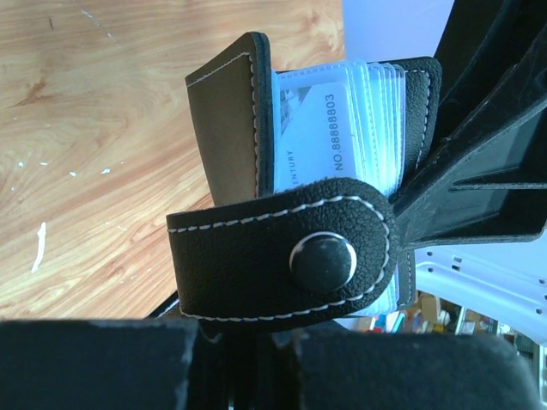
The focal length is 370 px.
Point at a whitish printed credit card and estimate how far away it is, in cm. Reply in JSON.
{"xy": [313, 139], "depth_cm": 9.8}
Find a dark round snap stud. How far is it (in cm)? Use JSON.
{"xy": [324, 253], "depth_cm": 6.9}
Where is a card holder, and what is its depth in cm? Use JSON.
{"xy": [233, 240], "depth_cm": 7.3}
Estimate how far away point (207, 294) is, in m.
0.075
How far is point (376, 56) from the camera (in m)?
0.623
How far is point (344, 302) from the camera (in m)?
0.070
